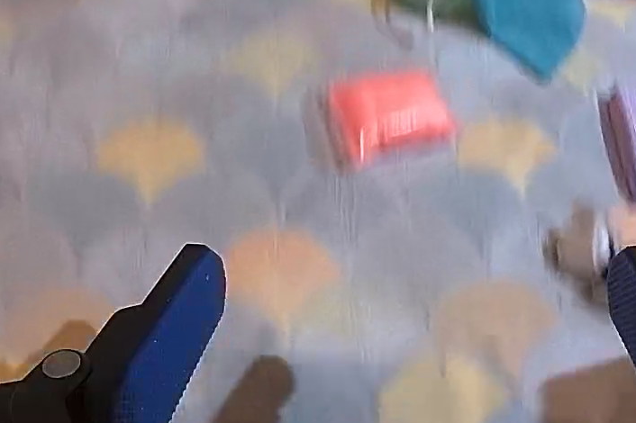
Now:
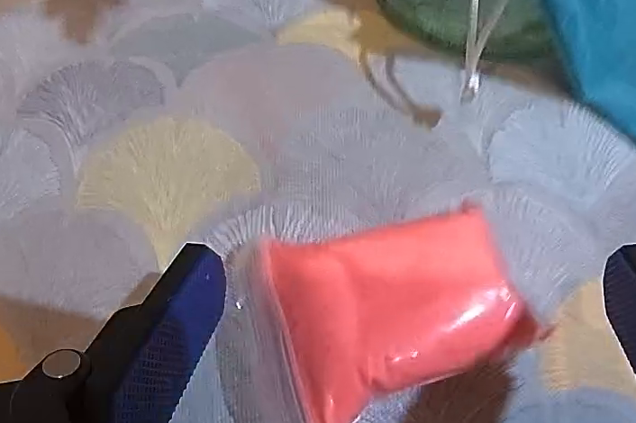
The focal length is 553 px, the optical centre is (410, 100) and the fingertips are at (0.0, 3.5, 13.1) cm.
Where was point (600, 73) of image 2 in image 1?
[501, 24]
